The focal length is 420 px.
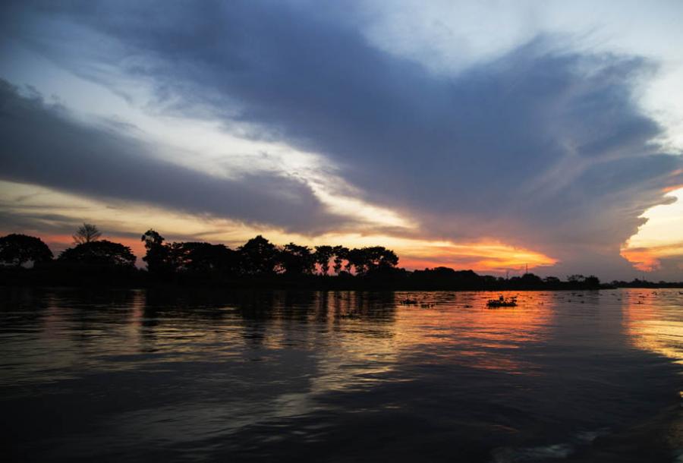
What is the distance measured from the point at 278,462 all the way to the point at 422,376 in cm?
876

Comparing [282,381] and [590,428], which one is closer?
[590,428]

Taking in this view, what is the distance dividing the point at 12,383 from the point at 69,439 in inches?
241

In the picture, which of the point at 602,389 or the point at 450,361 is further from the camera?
the point at 450,361

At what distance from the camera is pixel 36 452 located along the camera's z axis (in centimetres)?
810

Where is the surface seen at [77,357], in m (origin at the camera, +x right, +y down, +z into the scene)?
(-10.93, 5.19, 17.22)

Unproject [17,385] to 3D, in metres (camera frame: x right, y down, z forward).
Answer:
(-9.97, 4.72, 12.81)

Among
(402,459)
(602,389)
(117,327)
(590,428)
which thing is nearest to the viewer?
(402,459)

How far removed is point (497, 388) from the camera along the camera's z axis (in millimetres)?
13898

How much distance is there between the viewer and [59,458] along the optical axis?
788cm

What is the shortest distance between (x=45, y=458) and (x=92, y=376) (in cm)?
701

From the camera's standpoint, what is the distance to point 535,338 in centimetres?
2739

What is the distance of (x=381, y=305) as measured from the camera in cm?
6041

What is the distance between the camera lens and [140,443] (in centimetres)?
869

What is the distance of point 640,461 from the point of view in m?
8.24

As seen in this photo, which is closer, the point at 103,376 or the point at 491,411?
the point at 491,411

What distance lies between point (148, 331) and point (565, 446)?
23945mm

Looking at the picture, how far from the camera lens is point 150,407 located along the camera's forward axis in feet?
36.3

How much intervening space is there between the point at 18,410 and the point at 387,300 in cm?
6939

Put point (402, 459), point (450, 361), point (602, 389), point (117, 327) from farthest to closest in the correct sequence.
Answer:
point (117, 327)
point (450, 361)
point (602, 389)
point (402, 459)

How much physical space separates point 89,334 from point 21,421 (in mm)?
15512

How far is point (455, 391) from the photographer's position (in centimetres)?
1345

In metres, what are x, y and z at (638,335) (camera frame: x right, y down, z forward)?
(21.34, 7.44, 29.94)
